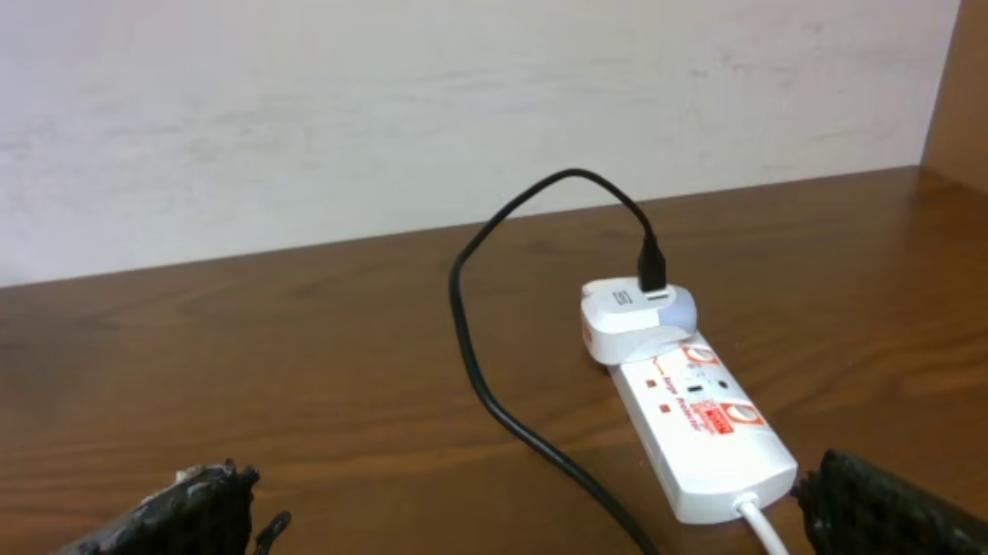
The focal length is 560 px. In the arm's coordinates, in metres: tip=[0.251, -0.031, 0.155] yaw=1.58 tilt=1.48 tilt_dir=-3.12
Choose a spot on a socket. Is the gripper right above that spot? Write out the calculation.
Socket: at (702, 414)
Spot straight below the gripper: below the image
Gap right in the image: about 0.086 m
Gap up in the image: about 0.167 m
Image right, in the arm's axes = (cos(yaw), sin(yaw)) = (cos(1.58), sin(1.58)) = (-0.009, 1.000)
Image up, in the arm's axes = (-sin(yaw), cos(yaw)) = (-1.000, -0.009)
Move = gap right * image right + gap up * image up = 0.086 * (-0.009, 1.000) + 0.167 * (-1.000, -0.009) = (-0.168, 0.084) m
Goal = tip + move = (0.251, -0.031) + (-0.168, 0.084) = (0.083, 0.053) m
Length of the move = sqrt((-0.168)^2 + 0.084^2) = 0.188 m
Lined up (within 0.02 m)? 0.188 >= 0.02, so no
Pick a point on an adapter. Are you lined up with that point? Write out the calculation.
Adapter: at (635, 323)
Spot straight below the gripper: below the image
Gap right in the image: about 0.060 m
Gap up in the image: about 0.224 m
Image right, in the arm's axes = (cos(yaw), sin(yaw)) = (cos(1.58), sin(1.58)) = (-0.009, 1.000)
Image up, in the arm's axes = (-sin(yaw), cos(yaw)) = (-1.000, -0.009)
Move = gap right * image right + gap up * image up = 0.060 * (-0.009, 1.000) + 0.224 * (-1.000, -0.009) = (-0.225, 0.058) m
Goal = tip + move = (0.251, -0.031) + (-0.225, 0.058) = (0.026, 0.027) m
Length of the move = sqrt((-0.225)^2 + 0.058^2) = 0.232 m
Lined up (within 0.02 m)? 0.232 >= 0.02, so no
